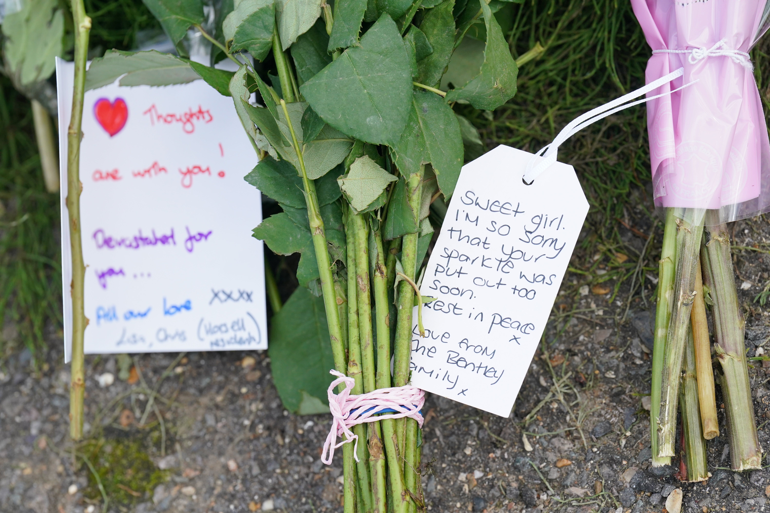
> Give the 3D distance separating the pink raffia ribbon at x=366, y=410 and the rose stem at x=407, y=320.
4.7cm
> Tell me how wide the green leaf at x=366, y=87 is.
5.2cm
> From this photo, how wide is the pink raffia ribbon at x=366, y=410?
4.7cm
> The green leaf at x=366, y=87 — depth?
30.5cm
> Can you measure the green leaf at x=366, y=87 to the bundle of stems at x=694, y=347?
21.1cm
